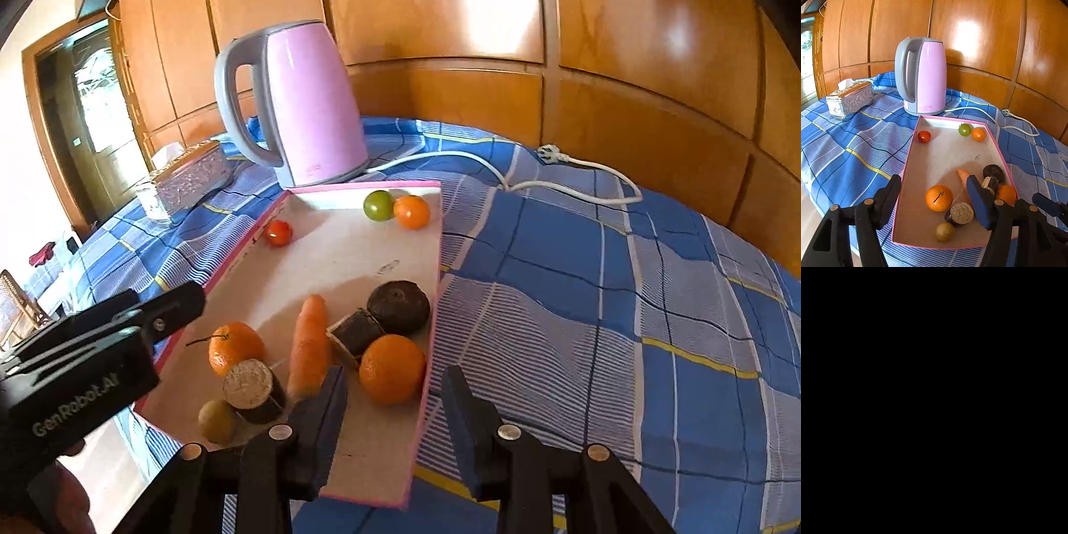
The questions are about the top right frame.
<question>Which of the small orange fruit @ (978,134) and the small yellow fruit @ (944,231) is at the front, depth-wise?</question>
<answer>The small yellow fruit is closer to the camera.</answer>
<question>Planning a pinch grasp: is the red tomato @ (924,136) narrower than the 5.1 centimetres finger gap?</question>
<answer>Yes.</answer>
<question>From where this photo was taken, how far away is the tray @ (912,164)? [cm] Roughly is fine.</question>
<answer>That's 23 centimetres.</answer>
